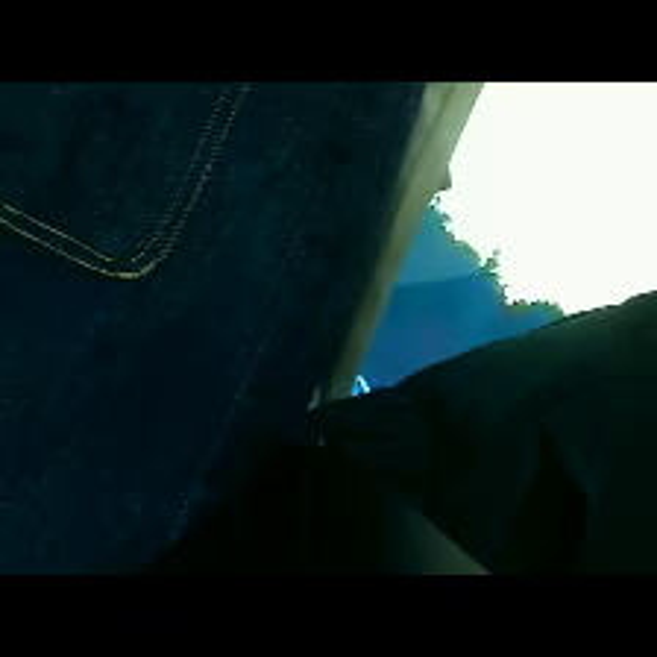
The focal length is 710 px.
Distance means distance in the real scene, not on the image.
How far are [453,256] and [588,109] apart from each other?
0.284 feet

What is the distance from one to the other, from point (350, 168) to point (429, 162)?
0.037 m

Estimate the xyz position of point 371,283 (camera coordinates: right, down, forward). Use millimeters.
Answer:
(28, -25, 309)

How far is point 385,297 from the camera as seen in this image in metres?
0.316

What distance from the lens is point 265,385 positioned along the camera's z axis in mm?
293

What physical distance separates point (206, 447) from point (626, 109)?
0.233 m

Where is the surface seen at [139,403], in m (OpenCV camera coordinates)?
(-0.065, 0.025, 0.274)

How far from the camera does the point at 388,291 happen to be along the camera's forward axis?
31.6 centimetres

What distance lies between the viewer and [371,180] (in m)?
0.299

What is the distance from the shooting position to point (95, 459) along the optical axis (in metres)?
0.270

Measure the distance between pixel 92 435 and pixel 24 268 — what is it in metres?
0.067

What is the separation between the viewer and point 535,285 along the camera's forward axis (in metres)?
0.323

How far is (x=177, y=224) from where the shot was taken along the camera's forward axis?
273 mm

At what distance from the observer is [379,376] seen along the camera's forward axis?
323 mm

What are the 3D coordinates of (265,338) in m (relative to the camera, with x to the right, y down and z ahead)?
(-0.017, -0.001, 0.292)

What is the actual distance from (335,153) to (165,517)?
0.535ft

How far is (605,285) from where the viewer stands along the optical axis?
0.321m
